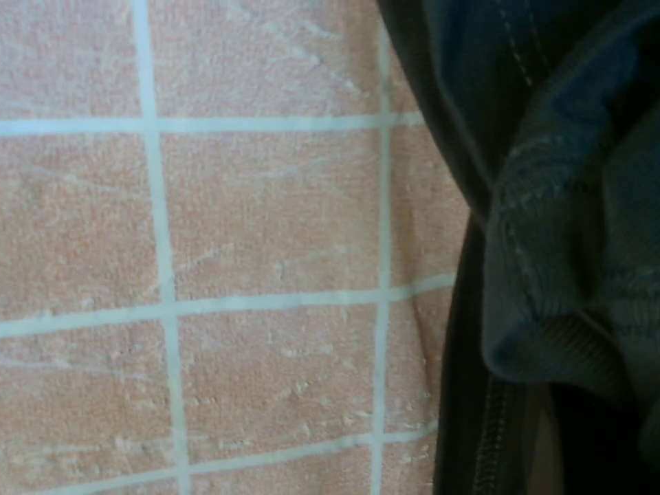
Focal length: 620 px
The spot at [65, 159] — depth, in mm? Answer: 121 millimeters.
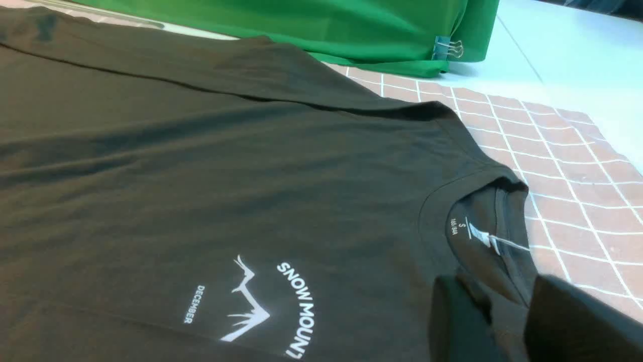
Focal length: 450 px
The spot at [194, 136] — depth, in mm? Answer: 427 millimeters.
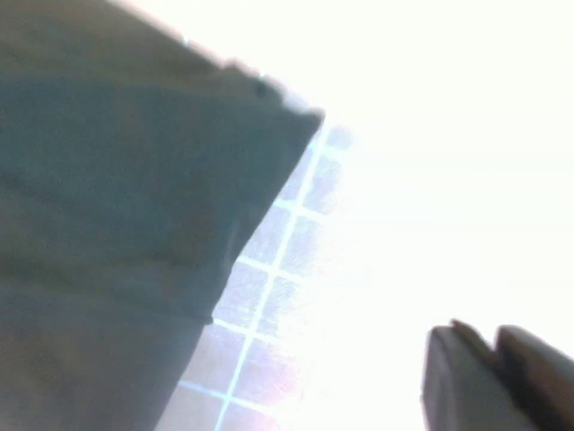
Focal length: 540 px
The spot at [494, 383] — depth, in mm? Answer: 92 millimeters.
